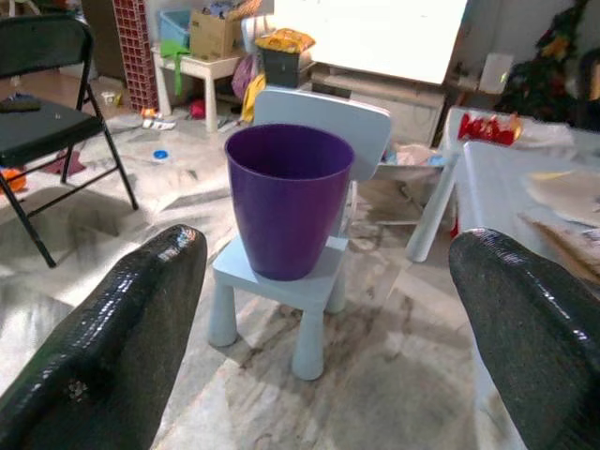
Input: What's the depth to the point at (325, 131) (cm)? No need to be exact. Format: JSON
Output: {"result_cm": 89}
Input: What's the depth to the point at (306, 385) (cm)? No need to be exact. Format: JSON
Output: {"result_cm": 100}
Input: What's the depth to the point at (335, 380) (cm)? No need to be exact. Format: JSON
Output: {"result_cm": 102}
